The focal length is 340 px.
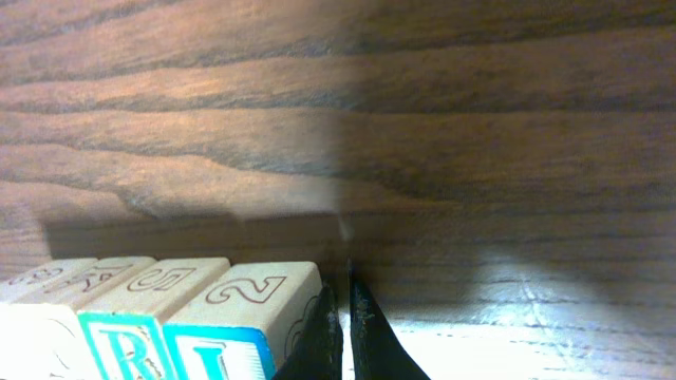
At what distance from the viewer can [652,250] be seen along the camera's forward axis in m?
0.07

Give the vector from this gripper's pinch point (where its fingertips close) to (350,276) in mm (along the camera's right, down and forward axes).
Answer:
(4, -11, 0)

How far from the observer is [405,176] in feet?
0.27

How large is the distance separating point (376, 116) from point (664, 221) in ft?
0.20

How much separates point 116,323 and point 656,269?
125 mm

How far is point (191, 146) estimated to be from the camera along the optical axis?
10.1 cm

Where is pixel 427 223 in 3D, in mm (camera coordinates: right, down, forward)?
(23, 9, 84)

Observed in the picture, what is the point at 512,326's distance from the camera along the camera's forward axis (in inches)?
3.32

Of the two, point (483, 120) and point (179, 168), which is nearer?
point (483, 120)

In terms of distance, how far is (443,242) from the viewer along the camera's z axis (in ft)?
0.28

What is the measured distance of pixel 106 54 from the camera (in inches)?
4.03

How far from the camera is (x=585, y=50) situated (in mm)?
65

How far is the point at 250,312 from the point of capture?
0.08 m

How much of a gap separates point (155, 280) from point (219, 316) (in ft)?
0.11

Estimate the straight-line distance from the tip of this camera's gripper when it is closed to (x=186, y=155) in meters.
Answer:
0.06

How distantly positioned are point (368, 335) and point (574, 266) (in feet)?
0.16

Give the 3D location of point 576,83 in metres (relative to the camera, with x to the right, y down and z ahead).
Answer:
(0.048, -0.021, 0.067)

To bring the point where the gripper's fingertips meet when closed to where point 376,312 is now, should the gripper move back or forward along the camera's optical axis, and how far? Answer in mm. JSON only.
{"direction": "back", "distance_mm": 20}

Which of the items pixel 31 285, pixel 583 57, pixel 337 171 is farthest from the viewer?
pixel 31 285

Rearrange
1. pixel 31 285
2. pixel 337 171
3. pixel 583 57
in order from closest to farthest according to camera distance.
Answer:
pixel 583 57
pixel 337 171
pixel 31 285

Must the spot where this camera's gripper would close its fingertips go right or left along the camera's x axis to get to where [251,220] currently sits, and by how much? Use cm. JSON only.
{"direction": "left", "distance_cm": 2.4}

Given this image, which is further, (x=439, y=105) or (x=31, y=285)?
(x=31, y=285)

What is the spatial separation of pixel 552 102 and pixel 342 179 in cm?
4.9

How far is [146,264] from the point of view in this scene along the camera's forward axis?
11.6 cm

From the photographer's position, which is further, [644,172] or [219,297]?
[219,297]

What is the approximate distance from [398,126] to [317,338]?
0.05 m

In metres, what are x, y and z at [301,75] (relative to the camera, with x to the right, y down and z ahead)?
(-0.008, -0.028, 0.084)
